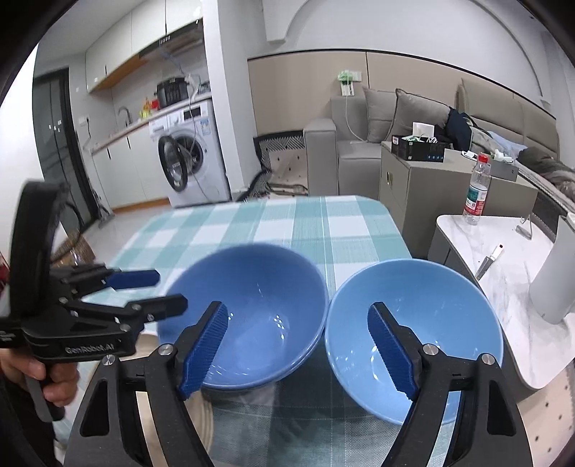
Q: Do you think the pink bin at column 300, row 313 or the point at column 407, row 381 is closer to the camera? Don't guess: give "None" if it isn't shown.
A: None
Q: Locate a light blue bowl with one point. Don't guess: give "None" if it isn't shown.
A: column 446, row 317
